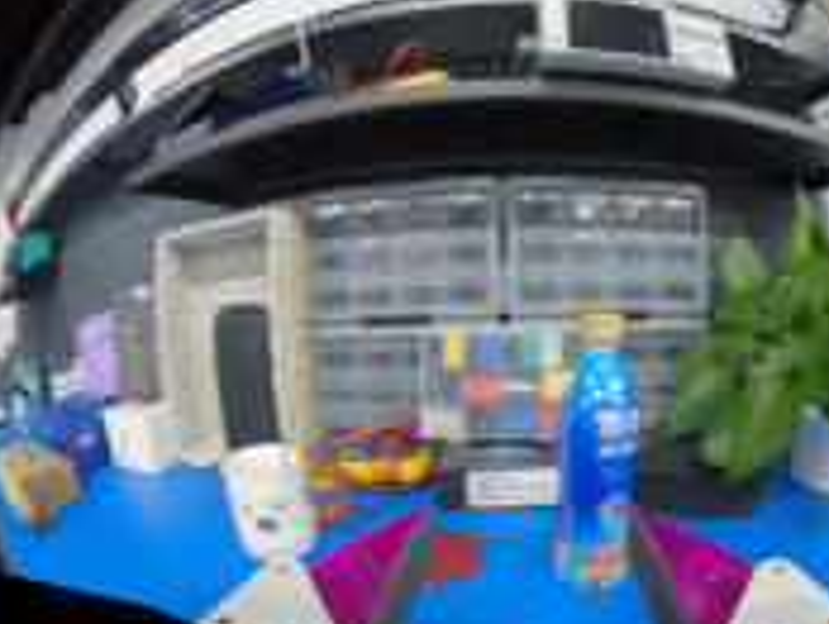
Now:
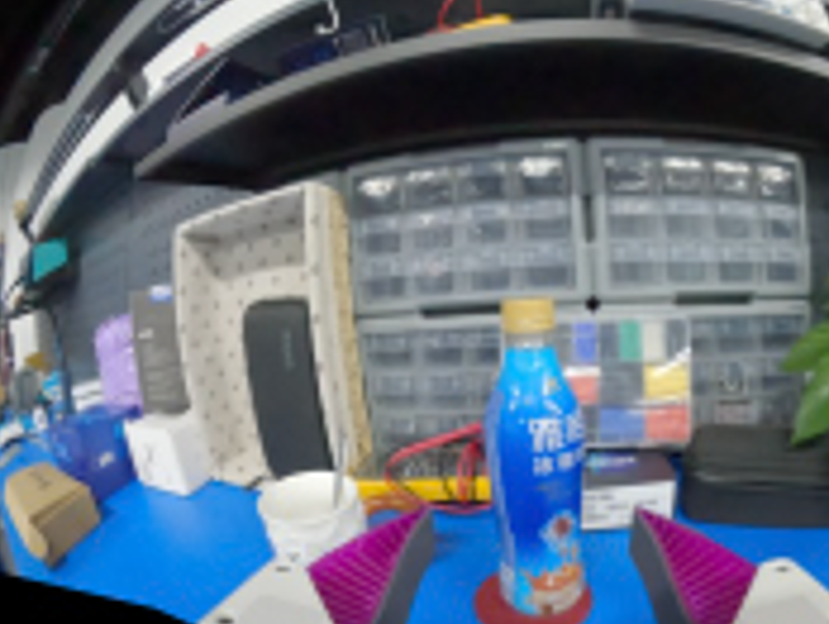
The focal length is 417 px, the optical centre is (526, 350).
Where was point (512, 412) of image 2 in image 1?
moved
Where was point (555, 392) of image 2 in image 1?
moved
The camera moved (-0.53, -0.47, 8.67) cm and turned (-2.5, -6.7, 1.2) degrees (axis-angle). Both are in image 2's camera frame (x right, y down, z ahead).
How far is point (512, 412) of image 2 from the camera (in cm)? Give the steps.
Match in image 1: it moved, so can't triangulate
Depth ≈ 22.6 cm
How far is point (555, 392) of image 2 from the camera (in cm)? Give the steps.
Match in image 1: it moved, so can't triangulate
Depth ≈ 22.9 cm
